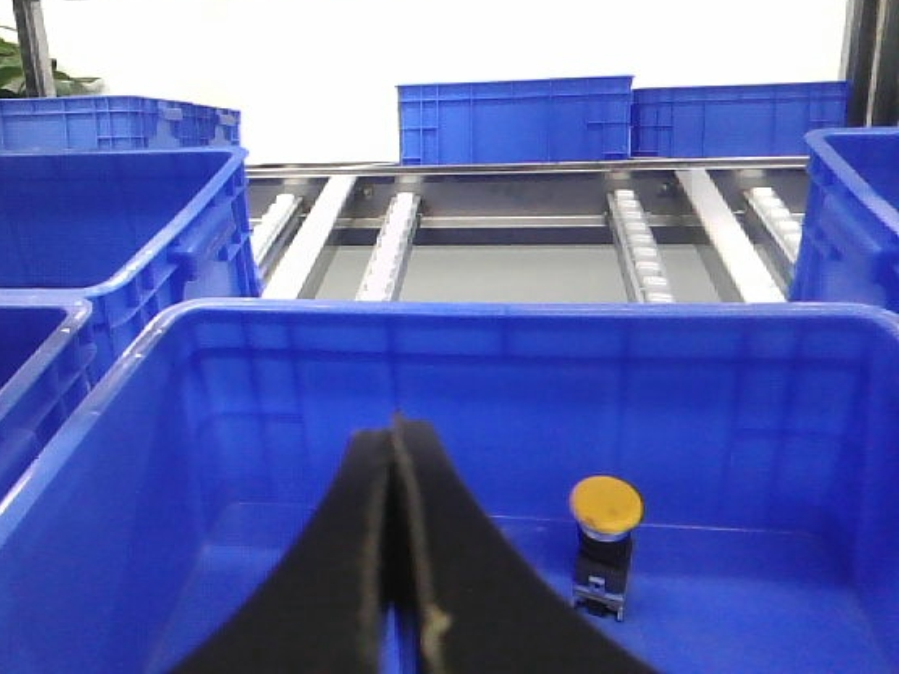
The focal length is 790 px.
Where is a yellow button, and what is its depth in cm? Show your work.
Position in the image: (605, 505)
Opposite edges: (571, 505), (642, 505)
Size in pixels = 642 - 571 = 71 px
Actual size: about 3.7 cm
Distance from the camera = focal length * actual size / size in pixels = 790 * 3.7 / 71 = 41.2 cm
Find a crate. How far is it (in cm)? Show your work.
Position in the image: (548, 120)
Opposite edges: (400, 126), (629, 117)
Size in pixels = sqrt((629 - 400)^2 + (126 - 117)^2) = 229 px
Actual size: about 38.1 cm
Distance from the camera = focal length * actual size / size in pixels = 790 * 38.1 / 229 = 131.4 cm
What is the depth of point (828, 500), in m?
0.470
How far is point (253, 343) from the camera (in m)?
0.490
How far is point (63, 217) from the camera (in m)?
0.828
